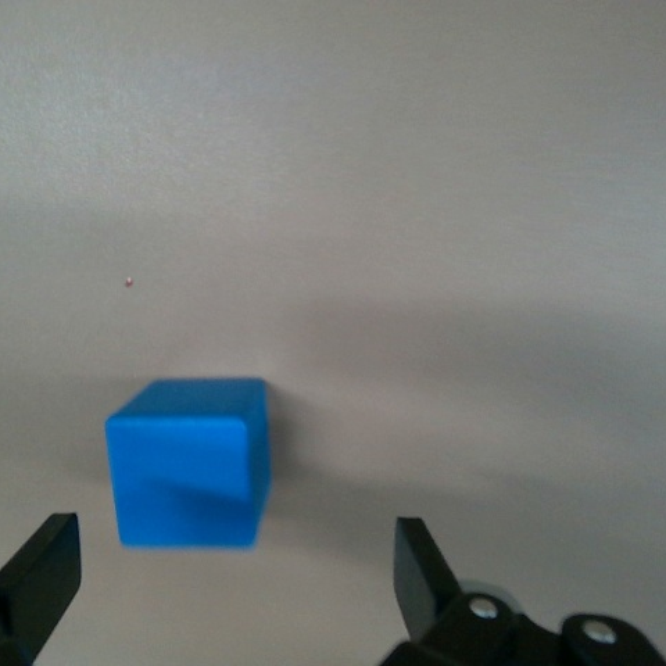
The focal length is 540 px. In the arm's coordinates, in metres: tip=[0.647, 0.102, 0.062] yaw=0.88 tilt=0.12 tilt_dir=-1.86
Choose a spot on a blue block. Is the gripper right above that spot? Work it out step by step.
Blue block: at (189, 465)
Going straight down, the gripper lands at: (253, 499)
Offset right in the image ~ -0.022 m
Offset up in the image ~ 0.012 m
Image right, in the arm's axes = (cos(yaw), sin(yaw)) = (cos(0.88), sin(0.88)) = (0.637, 0.771)
Image up, in the arm's axes = (-sin(yaw), cos(yaw)) = (-0.771, 0.637)
Move = offset right * image right + offset up * image up = -0.022 * (0.637, 0.771) + 0.012 * (-0.771, 0.637) = (-0.023, -0.009) m
New position = tip + move = (0.647, 0.102) + (-0.023, -0.009) = (0.624, 0.093) m
Distance to move = sqrt((-0.023)**2 + (-0.009)**2) = 0.025 m
Lined up (within 0.02 m)? 0.025 >= 0.02, so no
